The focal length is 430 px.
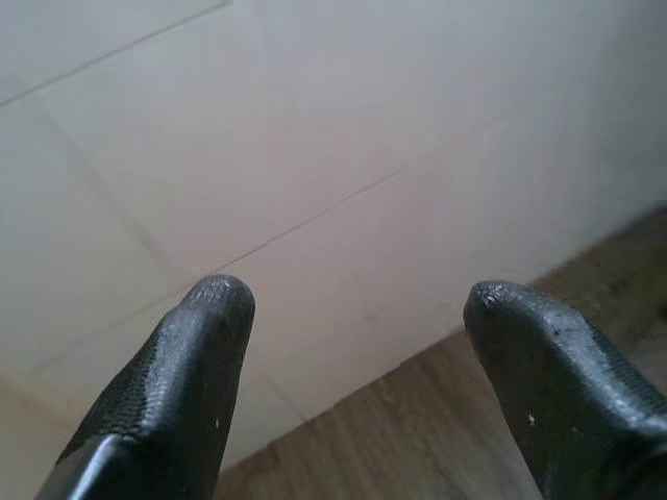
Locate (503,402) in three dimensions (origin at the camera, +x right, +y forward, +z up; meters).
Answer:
(0.034, 0.087, -0.031)

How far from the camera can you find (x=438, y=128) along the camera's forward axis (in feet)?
1.60

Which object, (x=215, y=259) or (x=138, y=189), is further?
(x=215, y=259)

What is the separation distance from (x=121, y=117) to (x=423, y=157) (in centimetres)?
32.3

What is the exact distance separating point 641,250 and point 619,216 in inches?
3.52

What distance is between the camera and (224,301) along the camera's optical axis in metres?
0.08

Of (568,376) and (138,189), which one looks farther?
(138,189)

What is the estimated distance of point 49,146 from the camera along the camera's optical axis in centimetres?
32.8

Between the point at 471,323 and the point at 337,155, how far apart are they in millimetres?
368

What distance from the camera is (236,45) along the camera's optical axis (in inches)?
13.32

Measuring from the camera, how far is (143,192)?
0.38m

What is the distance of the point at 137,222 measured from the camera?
0.40 meters

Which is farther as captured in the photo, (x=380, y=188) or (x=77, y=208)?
(x=380, y=188)

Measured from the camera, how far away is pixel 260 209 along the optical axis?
450 mm

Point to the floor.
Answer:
[469, 439]

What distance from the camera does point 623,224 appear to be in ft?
3.00

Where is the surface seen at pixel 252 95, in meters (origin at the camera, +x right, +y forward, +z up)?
(-0.073, 0.369, 0.135)

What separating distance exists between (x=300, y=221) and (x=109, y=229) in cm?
19.3
